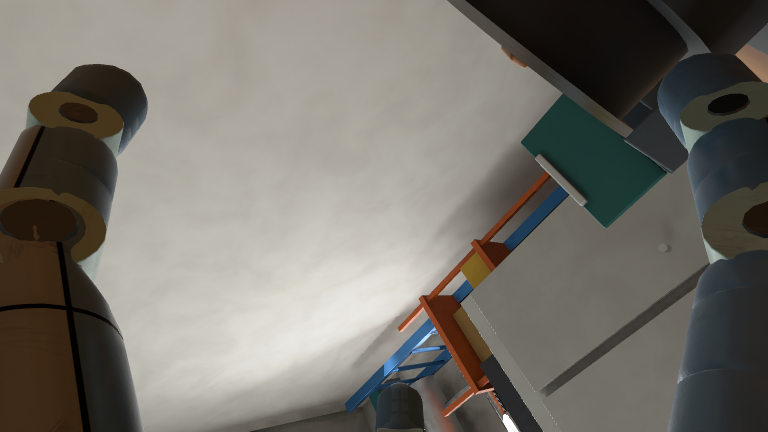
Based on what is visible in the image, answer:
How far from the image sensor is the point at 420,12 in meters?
1.937

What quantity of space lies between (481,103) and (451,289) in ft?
6.941

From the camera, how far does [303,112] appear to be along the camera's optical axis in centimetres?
204.3

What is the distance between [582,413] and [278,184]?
6.159 ft

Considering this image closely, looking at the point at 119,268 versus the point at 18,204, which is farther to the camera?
the point at 119,268

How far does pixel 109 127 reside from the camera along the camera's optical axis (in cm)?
9.3

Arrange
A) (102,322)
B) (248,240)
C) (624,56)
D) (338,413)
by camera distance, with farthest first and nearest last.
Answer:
(338,413)
(248,240)
(624,56)
(102,322)

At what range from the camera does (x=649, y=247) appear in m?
2.076

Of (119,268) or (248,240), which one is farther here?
(248,240)

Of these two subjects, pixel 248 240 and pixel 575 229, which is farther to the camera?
pixel 248 240

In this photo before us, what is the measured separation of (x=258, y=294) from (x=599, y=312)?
78.12 inches

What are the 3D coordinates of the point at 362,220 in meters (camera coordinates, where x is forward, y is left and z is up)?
(2.821, 0.134, -0.028)

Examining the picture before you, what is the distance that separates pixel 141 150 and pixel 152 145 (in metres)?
0.047

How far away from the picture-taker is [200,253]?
2403 mm

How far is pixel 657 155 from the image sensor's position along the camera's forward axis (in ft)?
1.091

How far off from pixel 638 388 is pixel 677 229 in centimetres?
73.6

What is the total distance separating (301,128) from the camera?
6.899ft

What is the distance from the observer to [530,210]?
373.4cm

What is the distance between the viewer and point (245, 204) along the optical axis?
7.518ft

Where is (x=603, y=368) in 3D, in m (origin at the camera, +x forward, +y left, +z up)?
(2.156, -1.048, -0.728)

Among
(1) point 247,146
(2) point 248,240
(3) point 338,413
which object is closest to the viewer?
(1) point 247,146

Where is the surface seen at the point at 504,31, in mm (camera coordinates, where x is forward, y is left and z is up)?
(120, -32, 49)

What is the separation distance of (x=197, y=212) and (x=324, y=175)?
2.143 ft
